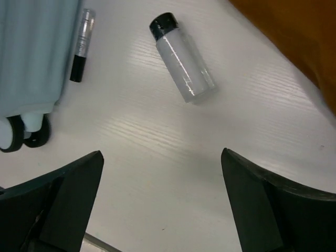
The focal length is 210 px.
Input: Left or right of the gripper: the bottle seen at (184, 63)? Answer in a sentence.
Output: To bring the tool in line with the bottle seen at (184, 63), nudge it right.
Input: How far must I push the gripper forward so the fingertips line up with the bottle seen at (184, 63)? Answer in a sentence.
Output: The gripper's remaining advance to be level with the bottle seen at (184, 63) is 10.6 cm.
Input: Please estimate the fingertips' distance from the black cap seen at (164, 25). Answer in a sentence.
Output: The distance separating the black cap seen at (164, 25) from the fingertips is 13.5 cm.
